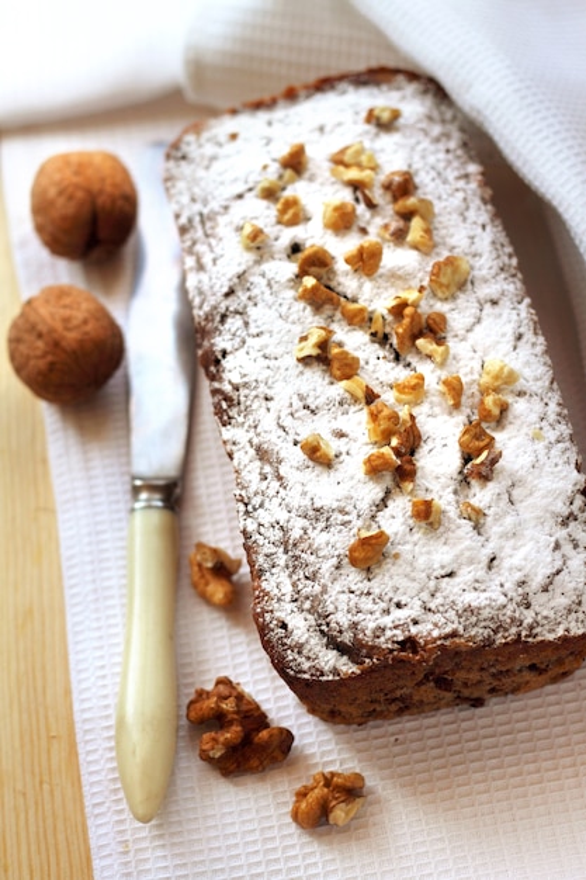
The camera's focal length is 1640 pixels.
Query: More than 20 cm between the camera and the cream knife handle @ x=149, y=664? Write 1 for yes and 0 for no.
Result: 1
Query: what is distance between the knife @ x=155, y=494 and pixel x=486, y=593
(in centimeters)
Result: 12.0
Query: Camera-to-walnut half @ x=236, y=730 range in centimeters?
Result: 47.8
Query: Taking depth into account, what's the distance between the walnut shell @ x=65, y=345 and the walnut half @ x=236, y=730 in centimeters?
Result: 13.3
Query: Is pixel x=347, y=30 nearer the camera than pixel x=486, y=593, or is it the reverse?
Result: pixel x=486, y=593
Query: Any idea how far pixel x=316, y=685 is from the cream knife handle @ x=149, y=664 in centimeters?
Result: 5.8
Query: Checking: how far is the walnut shell @ x=65, y=345 from my camera right now in centimeters?
Result: 51.9
